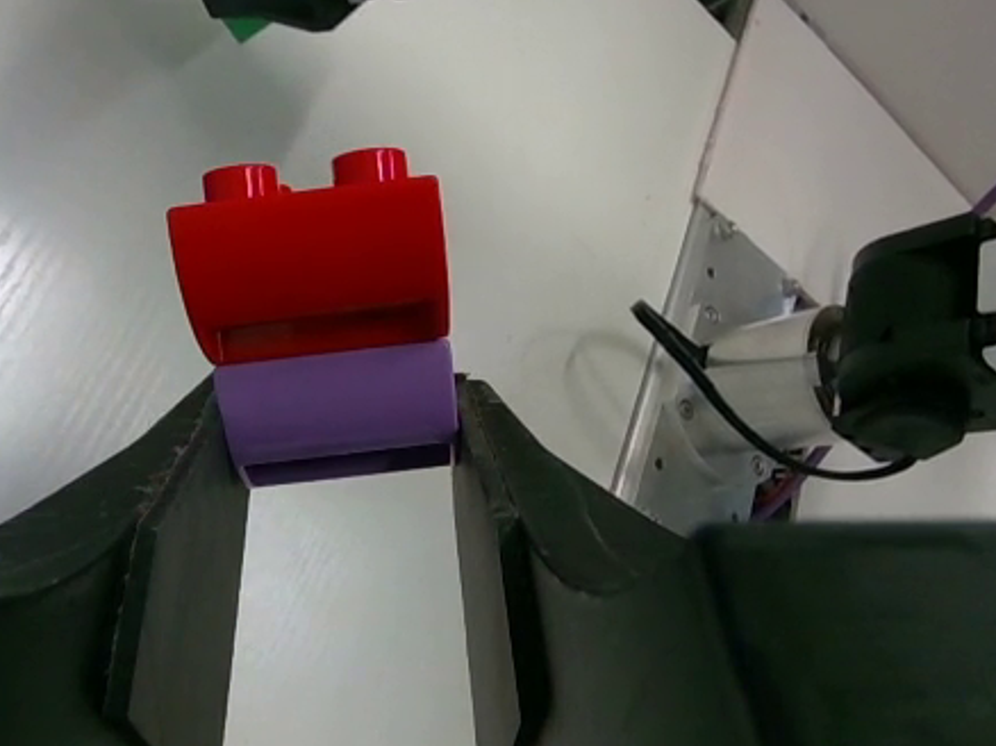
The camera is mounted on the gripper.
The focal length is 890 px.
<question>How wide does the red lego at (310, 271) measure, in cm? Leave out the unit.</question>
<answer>2.4</answer>
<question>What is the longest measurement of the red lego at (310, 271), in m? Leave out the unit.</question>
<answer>0.037</answer>
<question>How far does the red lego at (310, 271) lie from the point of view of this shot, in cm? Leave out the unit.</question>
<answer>12.4</answer>
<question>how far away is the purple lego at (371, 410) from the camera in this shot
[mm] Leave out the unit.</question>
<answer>130</answer>
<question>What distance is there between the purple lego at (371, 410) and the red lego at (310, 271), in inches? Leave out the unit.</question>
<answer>0.9</answer>
